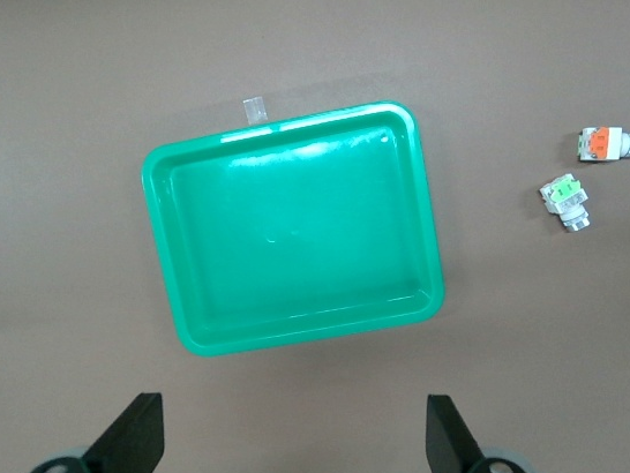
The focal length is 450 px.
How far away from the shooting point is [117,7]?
21.28 inches

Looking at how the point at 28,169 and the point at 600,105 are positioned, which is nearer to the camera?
the point at 600,105

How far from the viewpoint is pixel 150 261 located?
58.5cm

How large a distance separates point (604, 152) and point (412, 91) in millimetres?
233

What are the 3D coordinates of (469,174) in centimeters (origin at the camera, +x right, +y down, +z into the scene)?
(18.8, -7.5, 54.1)

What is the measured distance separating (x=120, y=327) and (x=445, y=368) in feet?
1.427

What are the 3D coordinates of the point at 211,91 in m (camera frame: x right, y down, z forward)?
(-0.126, -0.177, 0.547)

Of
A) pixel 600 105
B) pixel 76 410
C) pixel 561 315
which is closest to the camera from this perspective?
pixel 600 105

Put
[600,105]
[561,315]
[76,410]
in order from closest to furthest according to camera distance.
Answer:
[600,105]
[561,315]
[76,410]

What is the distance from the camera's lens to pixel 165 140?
560mm

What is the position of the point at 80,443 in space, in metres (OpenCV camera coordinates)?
(-0.331, 0.292, 0.633)

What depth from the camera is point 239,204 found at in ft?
1.844

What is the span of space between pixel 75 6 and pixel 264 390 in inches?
21.20

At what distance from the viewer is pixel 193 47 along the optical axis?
1.776ft

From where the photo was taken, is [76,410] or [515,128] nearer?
[515,128]

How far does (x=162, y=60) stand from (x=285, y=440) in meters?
0.518

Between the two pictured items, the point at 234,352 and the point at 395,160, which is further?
the point at 234,352

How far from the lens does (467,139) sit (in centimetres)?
53.4

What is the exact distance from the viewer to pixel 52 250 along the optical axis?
1.945 feet

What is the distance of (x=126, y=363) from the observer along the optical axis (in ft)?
2.000

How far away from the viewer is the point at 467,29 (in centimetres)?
51.6

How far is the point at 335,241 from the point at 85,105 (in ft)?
1.165

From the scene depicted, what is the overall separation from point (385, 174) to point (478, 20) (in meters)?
0.208
